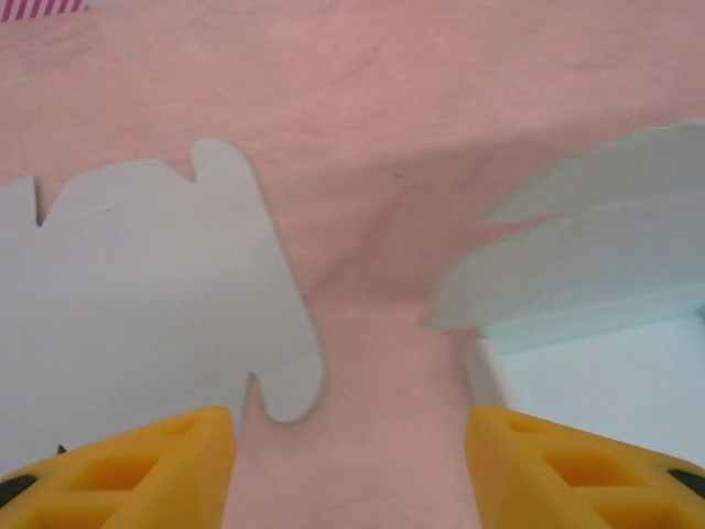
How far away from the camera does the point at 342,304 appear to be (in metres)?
0.256

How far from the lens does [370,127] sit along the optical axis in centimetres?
32.1

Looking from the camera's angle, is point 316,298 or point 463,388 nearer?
point 463,388

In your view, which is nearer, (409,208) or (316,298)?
(316,298)

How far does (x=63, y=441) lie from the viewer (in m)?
0.219

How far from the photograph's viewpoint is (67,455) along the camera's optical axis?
0.070 meters

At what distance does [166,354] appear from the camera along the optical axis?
24.1 cm

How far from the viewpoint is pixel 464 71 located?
0.348 metres

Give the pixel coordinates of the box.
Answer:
[617,287]

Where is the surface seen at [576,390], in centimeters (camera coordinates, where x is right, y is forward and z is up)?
(12.4, 23.0, -6.7)

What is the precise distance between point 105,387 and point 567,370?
0.827 ft

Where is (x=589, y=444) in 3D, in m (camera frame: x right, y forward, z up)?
(0.041, 0.072, -0.030)

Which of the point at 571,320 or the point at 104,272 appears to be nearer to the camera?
the point at 571,320

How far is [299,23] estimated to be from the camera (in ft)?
1.242

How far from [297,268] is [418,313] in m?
0.078

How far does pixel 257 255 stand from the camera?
0.269m

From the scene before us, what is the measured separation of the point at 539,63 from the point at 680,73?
11.1 centimetres

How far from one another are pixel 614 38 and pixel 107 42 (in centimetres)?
43.5
